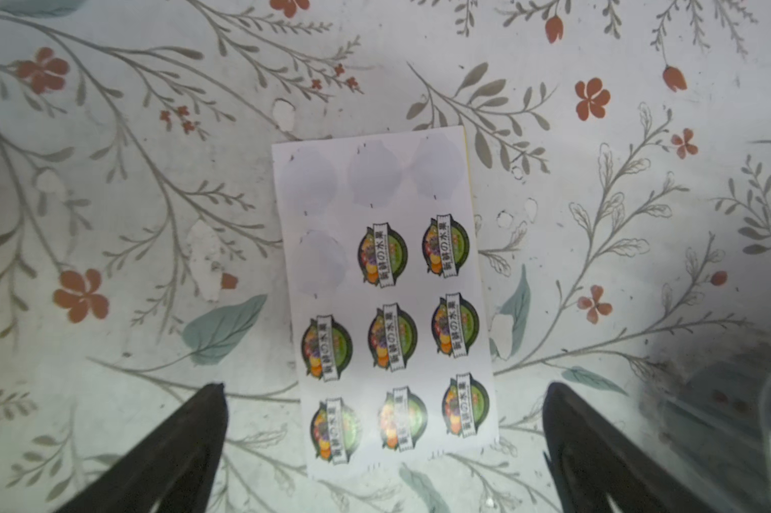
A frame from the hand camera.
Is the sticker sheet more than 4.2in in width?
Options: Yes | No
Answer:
No
